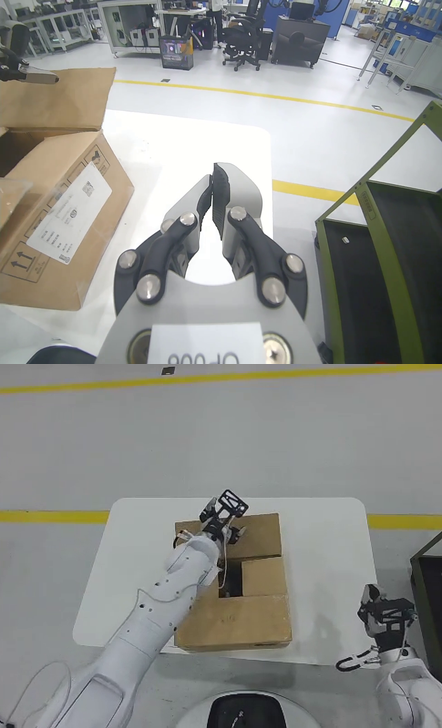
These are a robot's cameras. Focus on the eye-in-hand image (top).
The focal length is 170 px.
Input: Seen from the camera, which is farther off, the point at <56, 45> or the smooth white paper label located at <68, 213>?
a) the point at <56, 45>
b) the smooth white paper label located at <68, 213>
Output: a)
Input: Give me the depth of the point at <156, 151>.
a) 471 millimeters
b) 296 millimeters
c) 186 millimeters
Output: a)
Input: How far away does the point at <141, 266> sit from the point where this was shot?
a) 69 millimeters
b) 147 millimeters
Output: a)
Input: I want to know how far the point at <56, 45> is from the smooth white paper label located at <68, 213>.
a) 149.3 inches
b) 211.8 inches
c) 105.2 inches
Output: b)
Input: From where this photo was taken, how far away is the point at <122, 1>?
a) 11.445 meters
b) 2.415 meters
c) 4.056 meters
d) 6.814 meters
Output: b)
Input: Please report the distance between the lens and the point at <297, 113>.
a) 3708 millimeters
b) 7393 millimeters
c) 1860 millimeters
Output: c)
